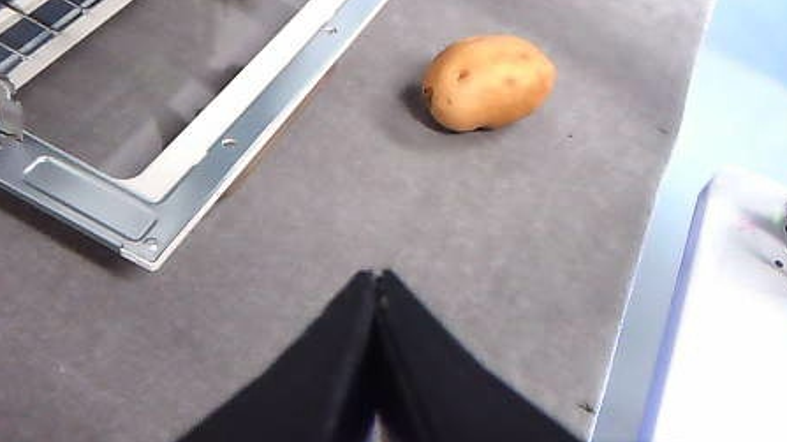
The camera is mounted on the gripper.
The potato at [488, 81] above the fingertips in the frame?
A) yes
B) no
A
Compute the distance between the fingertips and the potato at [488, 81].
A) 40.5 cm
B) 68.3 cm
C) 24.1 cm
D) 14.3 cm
A
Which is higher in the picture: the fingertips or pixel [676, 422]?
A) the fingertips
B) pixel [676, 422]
A
